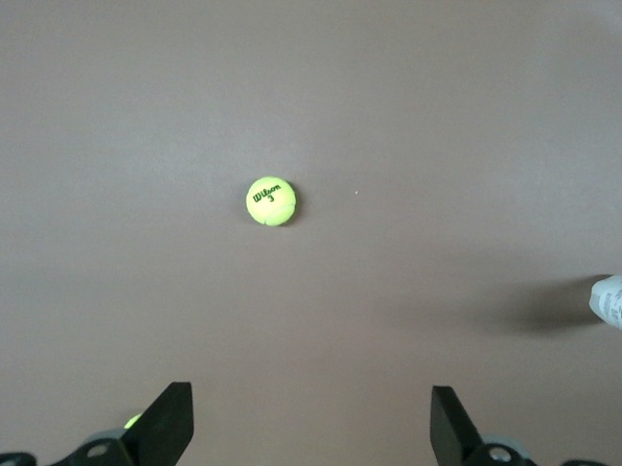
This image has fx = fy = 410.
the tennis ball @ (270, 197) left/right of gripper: left
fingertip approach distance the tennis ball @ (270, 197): 15.5 in
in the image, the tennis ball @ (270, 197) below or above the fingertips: above
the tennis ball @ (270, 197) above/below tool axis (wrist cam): up by 4.2 in
